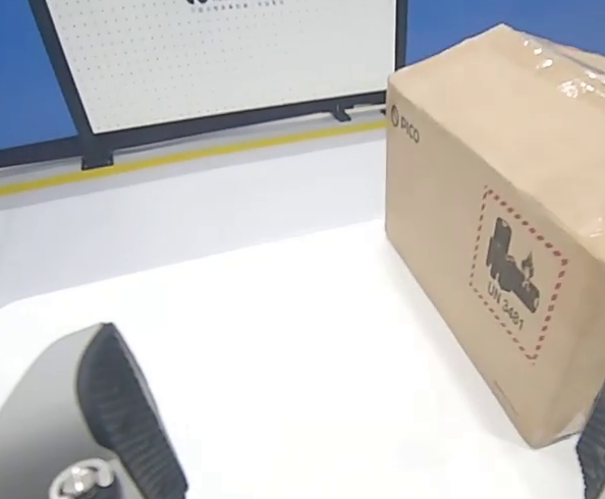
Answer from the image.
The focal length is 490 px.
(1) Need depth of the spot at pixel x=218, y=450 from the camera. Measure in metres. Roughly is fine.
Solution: 0.34 metres
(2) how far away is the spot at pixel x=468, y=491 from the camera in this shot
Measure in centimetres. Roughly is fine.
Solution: 29 centimetres
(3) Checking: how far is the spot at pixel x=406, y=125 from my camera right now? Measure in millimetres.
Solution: 429 millimetres
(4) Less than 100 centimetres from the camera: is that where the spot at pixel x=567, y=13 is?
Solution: no
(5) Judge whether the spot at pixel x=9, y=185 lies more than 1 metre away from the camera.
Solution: yes
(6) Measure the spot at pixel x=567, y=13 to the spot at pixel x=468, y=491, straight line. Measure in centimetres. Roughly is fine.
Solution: 294 centimetres
